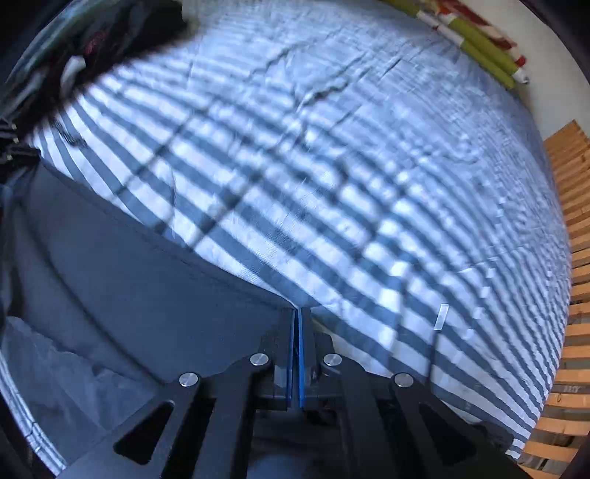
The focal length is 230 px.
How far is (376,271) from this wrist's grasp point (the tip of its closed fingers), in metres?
0.056

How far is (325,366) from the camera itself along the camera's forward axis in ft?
0.230

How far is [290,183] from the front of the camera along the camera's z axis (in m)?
0.143

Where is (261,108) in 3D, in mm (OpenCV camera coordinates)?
(-28, -116, 154)

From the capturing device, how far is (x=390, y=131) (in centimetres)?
17.1

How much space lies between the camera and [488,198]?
18.4cm

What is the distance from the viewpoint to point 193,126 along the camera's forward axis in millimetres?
142

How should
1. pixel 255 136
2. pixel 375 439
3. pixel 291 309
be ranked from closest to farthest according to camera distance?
pixel 375 439 < pixel 291 309 < pixel 255 136

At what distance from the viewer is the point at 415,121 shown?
183 millimetres

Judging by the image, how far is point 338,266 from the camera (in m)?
0.136

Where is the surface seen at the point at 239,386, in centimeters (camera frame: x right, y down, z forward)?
(-1.7, 3.9, 5.9)

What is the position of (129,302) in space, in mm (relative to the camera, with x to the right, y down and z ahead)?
(-98, 28, 107)

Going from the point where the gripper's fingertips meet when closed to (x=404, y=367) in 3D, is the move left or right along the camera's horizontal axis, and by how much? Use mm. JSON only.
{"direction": "right", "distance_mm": 70}

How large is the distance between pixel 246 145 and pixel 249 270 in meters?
0.087

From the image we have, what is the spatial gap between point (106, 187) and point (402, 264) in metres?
0.224

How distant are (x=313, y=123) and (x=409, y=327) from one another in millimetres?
163

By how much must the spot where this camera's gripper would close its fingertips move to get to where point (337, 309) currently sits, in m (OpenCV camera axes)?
(0.023, -0.004, 0.001)

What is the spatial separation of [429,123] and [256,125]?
18.5 centimetres

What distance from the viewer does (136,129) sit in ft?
0.447

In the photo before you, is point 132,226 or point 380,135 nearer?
point 132,226

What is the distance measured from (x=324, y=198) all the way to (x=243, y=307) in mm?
83

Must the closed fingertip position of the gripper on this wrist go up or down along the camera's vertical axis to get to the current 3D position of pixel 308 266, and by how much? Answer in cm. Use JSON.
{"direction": "up", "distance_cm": 2.9}

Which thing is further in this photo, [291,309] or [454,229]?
[454,229]

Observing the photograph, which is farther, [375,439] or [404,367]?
[404,367]

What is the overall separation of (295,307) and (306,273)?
0.020 metres

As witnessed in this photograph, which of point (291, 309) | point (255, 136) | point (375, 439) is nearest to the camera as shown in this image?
point (375, 439)

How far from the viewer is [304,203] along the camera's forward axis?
0.465ft
